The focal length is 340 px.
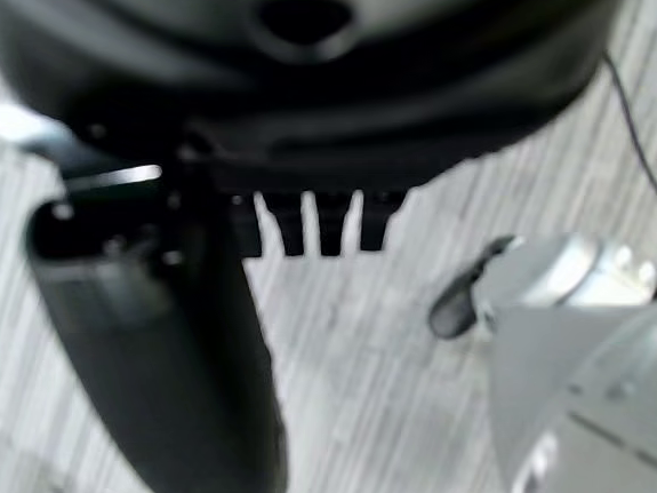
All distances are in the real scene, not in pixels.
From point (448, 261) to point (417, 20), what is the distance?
1.913 ft

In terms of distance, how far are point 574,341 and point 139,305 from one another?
0.172 meters

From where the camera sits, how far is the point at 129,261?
0.052 meters

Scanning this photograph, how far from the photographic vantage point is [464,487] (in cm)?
62.6

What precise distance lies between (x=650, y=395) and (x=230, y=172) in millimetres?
148

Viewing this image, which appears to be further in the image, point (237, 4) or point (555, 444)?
point (555, 444)

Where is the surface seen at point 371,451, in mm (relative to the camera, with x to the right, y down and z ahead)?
(82, 386, 634)

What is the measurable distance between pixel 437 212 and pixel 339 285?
212mm

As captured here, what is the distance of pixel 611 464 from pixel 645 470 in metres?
0.010

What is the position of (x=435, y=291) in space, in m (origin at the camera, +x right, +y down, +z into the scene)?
(0.190, 0.079, 0.605)

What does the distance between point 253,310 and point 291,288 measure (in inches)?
21.97

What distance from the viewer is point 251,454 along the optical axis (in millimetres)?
77

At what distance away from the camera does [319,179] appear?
2.86 inches

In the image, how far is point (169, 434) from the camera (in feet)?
0.212

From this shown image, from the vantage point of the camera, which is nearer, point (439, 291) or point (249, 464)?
point (249, 464)

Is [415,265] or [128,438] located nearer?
[128,438]

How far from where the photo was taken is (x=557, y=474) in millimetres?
126

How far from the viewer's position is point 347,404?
2.072ft

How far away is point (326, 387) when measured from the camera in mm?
631

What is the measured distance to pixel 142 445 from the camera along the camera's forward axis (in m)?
0.065

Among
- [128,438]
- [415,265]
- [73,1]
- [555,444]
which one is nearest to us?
[73,1]

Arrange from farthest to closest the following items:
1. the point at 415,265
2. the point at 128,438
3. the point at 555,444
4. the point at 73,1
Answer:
1. the point at 415,265
2. the point at 555,444
3. the point at 128,438
4. the point at 73,1

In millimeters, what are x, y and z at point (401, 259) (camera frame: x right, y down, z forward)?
(129, 23, 605)
